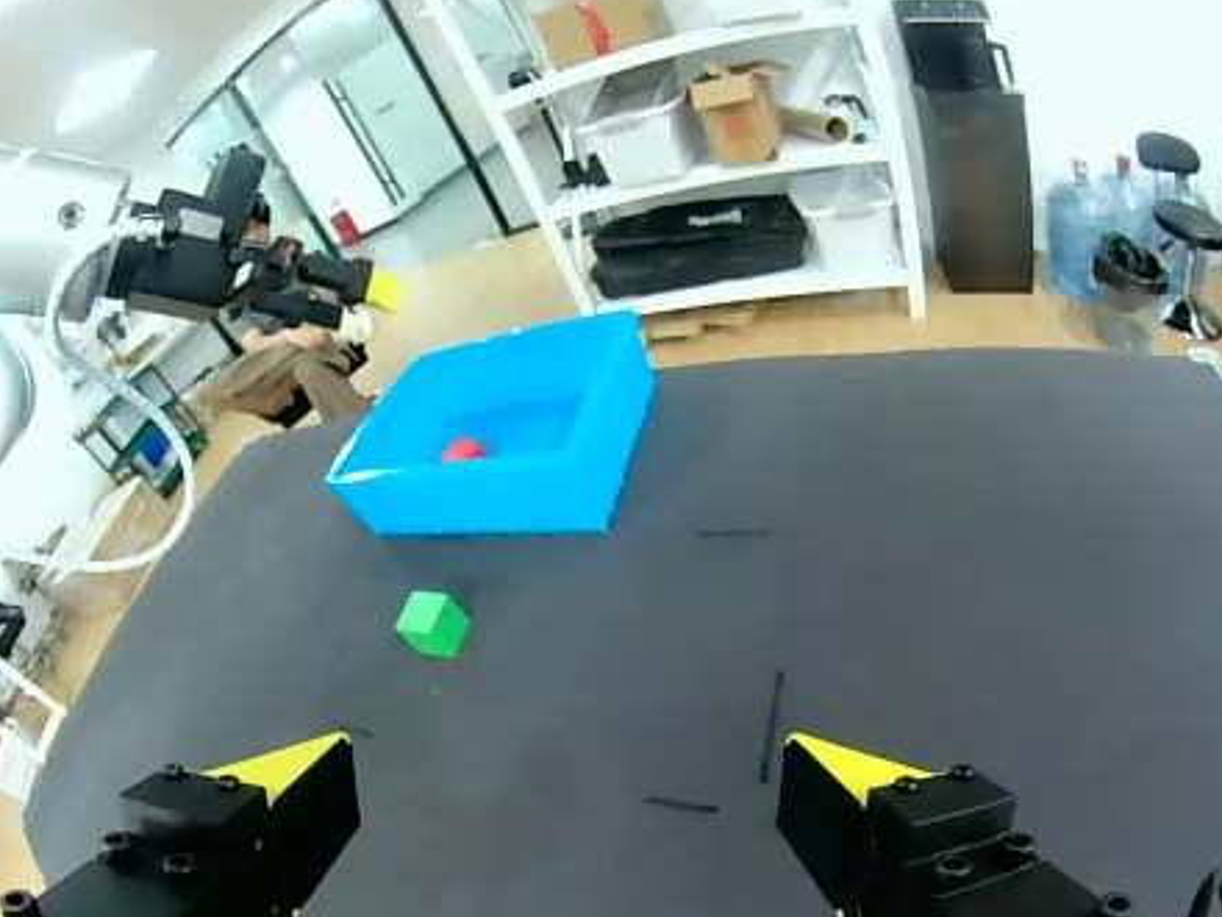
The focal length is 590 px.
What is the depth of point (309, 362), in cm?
163.2
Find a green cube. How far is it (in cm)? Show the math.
Position in the image: (431, 623)
Edges: (407, 603), (459, 645)
Size in the image = √((459 − 407)² + (645 − 603)²) = 67 px
Actual size ≈ 4.3 cm
Depth = focal length × actual size / size in the image = 590 × 4.3 / 67 = 37.9 cm
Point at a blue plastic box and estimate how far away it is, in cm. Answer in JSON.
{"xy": [540, 490], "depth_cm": 36.5}
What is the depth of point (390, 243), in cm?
363.9
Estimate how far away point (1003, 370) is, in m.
0.34
